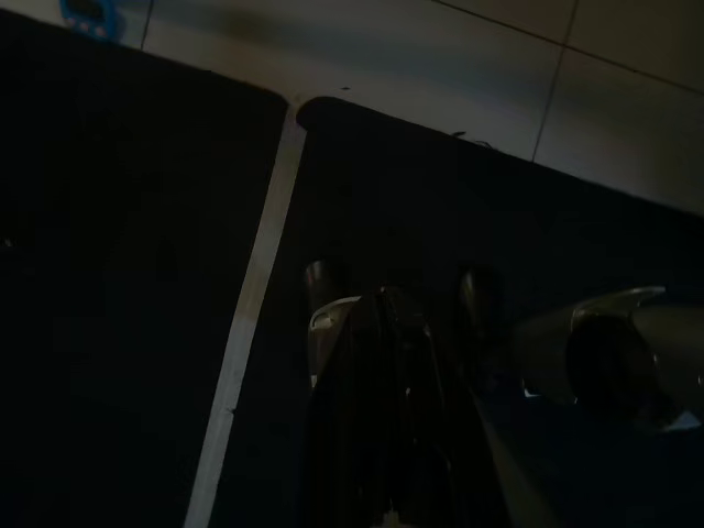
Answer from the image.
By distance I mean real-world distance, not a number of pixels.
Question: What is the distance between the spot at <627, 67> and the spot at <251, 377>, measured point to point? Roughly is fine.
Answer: 74 centimetres

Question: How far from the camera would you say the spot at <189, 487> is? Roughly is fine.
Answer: 60 centimetres

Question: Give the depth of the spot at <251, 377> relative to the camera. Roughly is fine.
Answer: 61 centimetres

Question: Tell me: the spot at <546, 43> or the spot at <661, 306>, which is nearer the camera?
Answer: The spot at <661, 306>

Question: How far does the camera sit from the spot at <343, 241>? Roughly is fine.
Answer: 63 centimetres

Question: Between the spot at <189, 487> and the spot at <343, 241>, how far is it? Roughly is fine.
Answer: 40 centimetres

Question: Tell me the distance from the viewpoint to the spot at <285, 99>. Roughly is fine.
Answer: 61 centimetres

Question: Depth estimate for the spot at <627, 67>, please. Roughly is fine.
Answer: 68 centimetres

